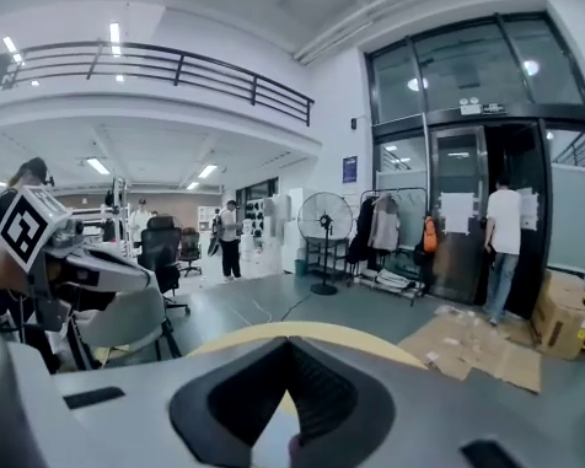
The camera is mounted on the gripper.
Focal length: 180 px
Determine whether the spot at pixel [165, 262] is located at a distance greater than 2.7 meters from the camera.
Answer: No
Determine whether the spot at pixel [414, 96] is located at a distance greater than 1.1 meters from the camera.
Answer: Yes
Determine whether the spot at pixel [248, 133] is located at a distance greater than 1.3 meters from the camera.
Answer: Yes
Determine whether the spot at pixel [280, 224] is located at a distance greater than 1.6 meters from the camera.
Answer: Yes
